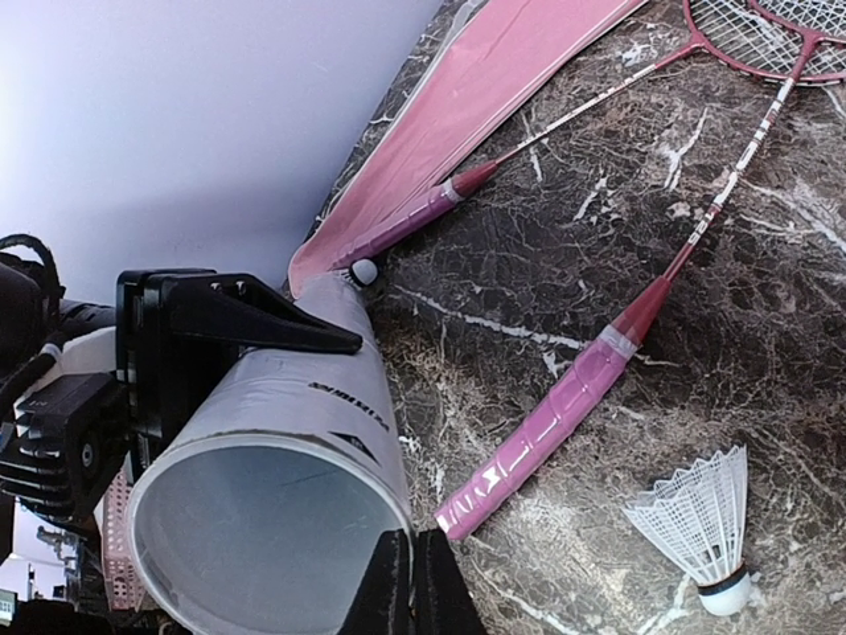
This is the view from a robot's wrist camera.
need to line the fingers up with the white shuttlecock seen at (692, 515), which way, left or right?
I'd say right.
How much approach distance remains between the fingertips and the white shuttlecock seen at (692, 515) in cm? Round it.
Around 4 centimeters to go.
